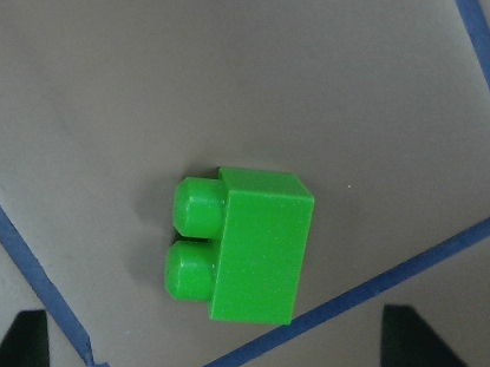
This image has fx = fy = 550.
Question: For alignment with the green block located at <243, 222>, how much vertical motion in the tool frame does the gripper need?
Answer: Just 0.7 cm up.

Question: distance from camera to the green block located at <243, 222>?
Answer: Its depth is about 23.2 cm.

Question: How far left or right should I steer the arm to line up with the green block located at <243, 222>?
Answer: 1.9 cm to the right or so.

